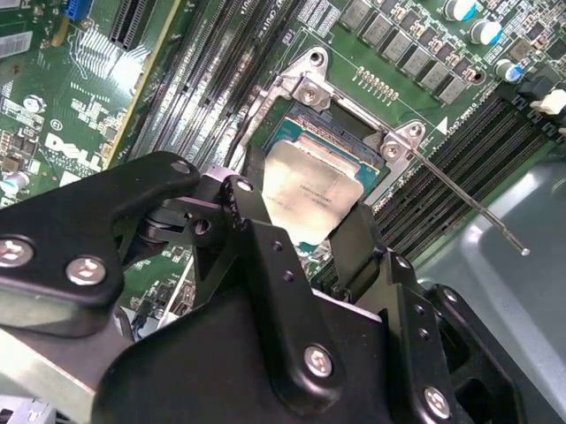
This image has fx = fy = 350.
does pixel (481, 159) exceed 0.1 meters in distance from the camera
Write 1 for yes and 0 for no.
1
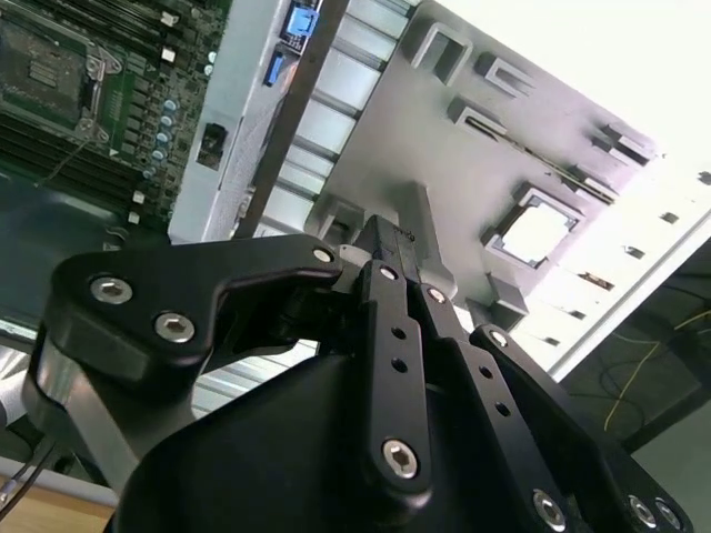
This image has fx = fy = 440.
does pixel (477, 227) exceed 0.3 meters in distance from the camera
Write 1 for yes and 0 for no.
1
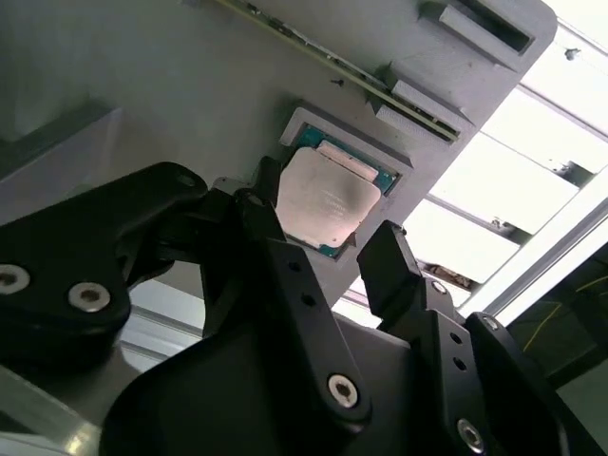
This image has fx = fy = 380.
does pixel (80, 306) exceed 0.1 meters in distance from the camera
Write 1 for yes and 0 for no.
0
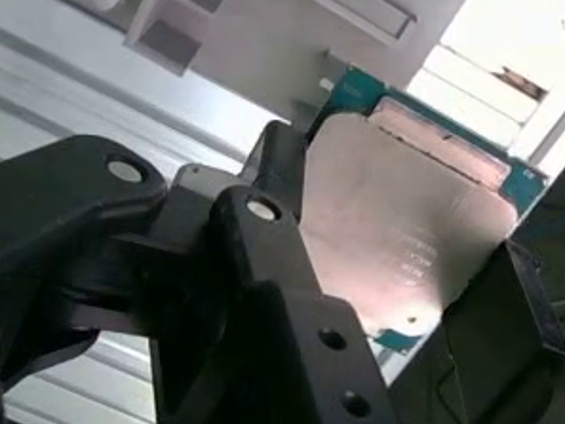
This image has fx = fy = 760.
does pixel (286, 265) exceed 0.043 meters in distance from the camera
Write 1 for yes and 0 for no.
1
